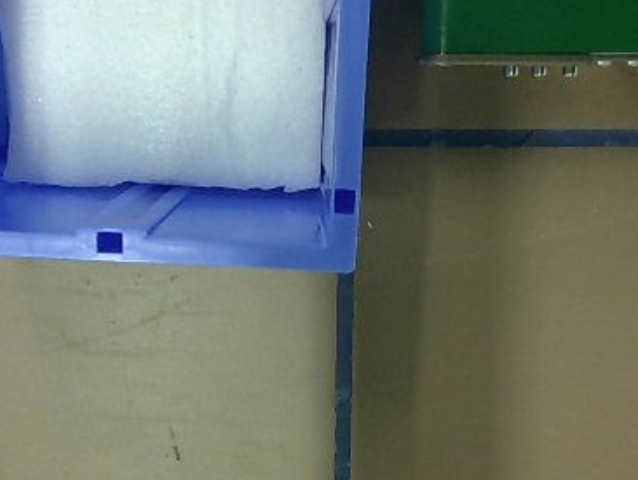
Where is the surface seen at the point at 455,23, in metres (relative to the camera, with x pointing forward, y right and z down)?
(0.380, 0.064, -0.101)

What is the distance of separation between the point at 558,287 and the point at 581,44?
15.7 centimetres

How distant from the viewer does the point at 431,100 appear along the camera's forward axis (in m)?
0.459

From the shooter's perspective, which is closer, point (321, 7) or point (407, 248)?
point (321, 7)

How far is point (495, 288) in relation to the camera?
1.578 ft

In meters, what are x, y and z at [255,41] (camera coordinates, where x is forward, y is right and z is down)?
(0.416, -0.033, -0.102)

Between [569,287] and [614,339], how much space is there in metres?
0.044

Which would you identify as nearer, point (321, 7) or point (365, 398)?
point (321, 7)

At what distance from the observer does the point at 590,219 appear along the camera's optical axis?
1.557 ft

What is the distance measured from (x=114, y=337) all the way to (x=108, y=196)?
10.3cm

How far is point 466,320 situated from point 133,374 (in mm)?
203

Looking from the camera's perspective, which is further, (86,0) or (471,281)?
(471,281)

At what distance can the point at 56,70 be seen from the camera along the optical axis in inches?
16.37

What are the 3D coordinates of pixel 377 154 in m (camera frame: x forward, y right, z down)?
(0.464, 0.033, -0.049)

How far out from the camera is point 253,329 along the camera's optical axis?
481 mm

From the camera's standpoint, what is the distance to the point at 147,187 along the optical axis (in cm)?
43.2

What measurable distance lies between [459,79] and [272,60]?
110 mm

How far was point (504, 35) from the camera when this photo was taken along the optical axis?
15.02 inches

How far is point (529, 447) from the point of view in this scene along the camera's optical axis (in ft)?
1.643

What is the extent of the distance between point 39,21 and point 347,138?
0.613 feet

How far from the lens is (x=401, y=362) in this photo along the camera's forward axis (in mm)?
488
